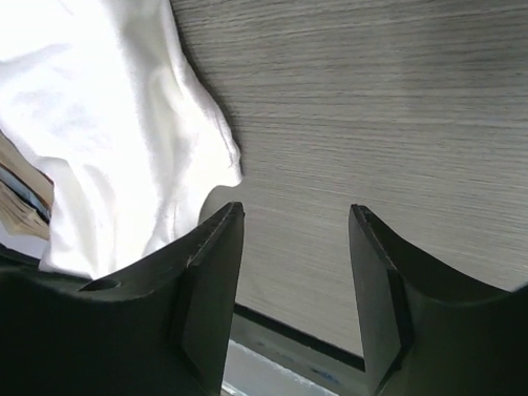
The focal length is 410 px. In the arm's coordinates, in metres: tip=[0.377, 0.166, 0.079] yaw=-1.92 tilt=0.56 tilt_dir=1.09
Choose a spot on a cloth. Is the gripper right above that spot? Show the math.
Cloth: at (117, 98)
Going straight down, the gripper lands at: (368, 114)
Error right in the image ≈ -0.116 m
Error up in the image ≈ -0.008 m (as if seen from straight overhead; perspective puts the point's pixel above the landing spot)
Image right, in the arm's axes = (cos(yaw), sin(yaw)) = (cos(-1.92), sin(-1.92)) = (-0.342, -0.940)
Image up, in the arm's axes = (-sin(yaw), cos(yaw)) = (0.940, -0.342)
Move = error right * image right + error up * image up = -0.116 * (-0.342, -0.940) + (-0.008) * (0.940, -0.342) = (0.032, 0.112) m
Target = tip + move = (0.377, 0.166) + (0.032, 0.112) = (0.409, 0.278) m
Distance to move = sqrt(0.032^2 + 0.112^2) = 0.116 m
Lined up (within 0.02 m)? 0.116 >= 0.02, so no
